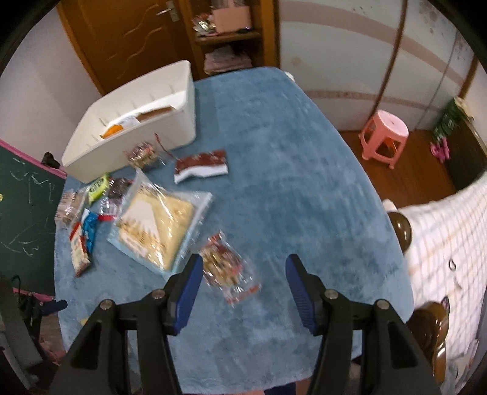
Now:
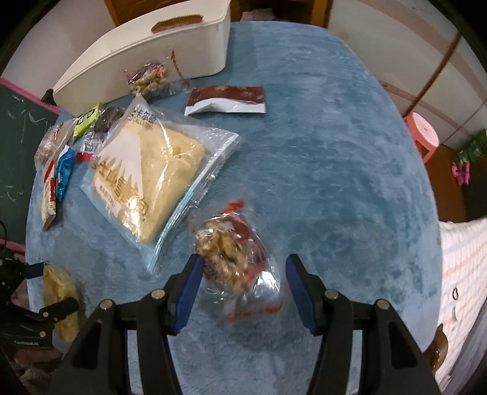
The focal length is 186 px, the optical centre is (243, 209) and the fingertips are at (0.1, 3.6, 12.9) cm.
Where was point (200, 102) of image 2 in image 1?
[183, 171]
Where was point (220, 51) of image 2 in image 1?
[189, 127]
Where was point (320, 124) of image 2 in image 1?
[267, 169]
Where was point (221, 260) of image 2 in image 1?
[215, 266]
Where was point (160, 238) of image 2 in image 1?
[174, 265]
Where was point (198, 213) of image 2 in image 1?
[195, 246]
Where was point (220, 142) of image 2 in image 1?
[202, 200]
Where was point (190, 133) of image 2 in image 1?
[182, 197]
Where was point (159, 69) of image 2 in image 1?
[149, 148]
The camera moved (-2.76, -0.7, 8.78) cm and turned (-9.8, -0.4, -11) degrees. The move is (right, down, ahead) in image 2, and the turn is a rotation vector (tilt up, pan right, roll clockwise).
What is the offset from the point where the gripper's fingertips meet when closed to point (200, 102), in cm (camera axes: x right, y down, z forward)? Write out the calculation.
Same point in image 1: (183, 171)
Lens distortion: too large to triangulate
Depth by eye ≈ 16.5 cm
Right of the camera ≈ -4.4 cm
Down from the camera ≈ -11.0 cm
From the fingertips = (right, down, depth) − fingertips = (-4.4, -11.0, 16.5) − (0.1, 3.6, 12.9) = (-4.5, -14.6, 3.6) cm
Between the fingers? no
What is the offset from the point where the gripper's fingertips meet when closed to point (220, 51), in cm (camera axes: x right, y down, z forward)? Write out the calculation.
Same point in image 1: (189, 127)
Lens distortion: too large to triangulate
Depth by eye ≈ 16.1 cm
Right of the camera ≈ -2.8 cm
Down from the camera ≈ -18.8 cm
From the fingertips = (right, down, depth) − fingertips = (-2.8, -18.8, 16.1) − (0.1, 3.6, 12.9) = (-2.9, -22.4, 3.2) cm
Between the fingers? no
